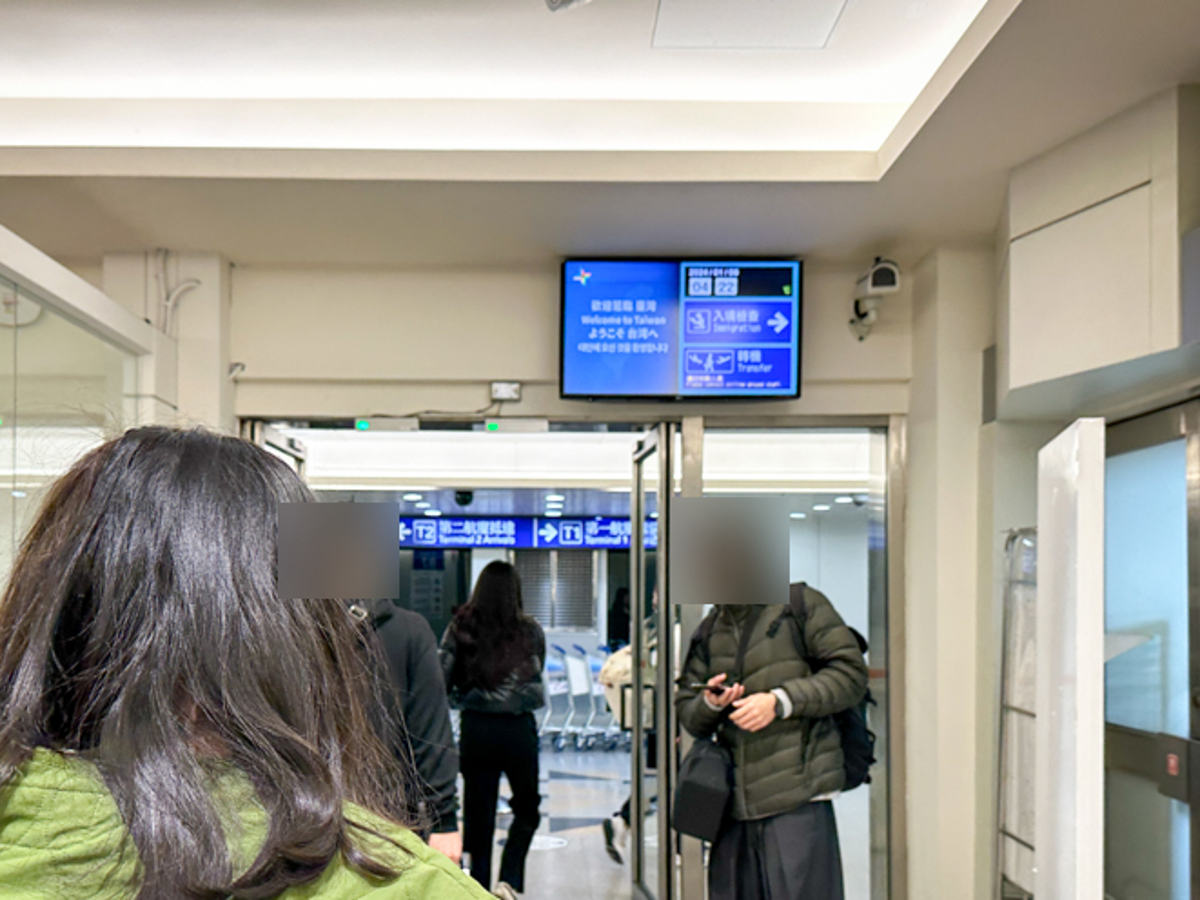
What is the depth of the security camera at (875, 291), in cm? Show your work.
Edges: (896, 263), (850, 330)
Real size ~ 29.9 cm
Size in pixels = sqrt((896 - 850)**2 + (330 - 263)**2) = 81 px
Focal length ~ 1100 px
Depth = focal length * real size / size in pixels = 1100 * 29.9 / 81 = 406.0 cm
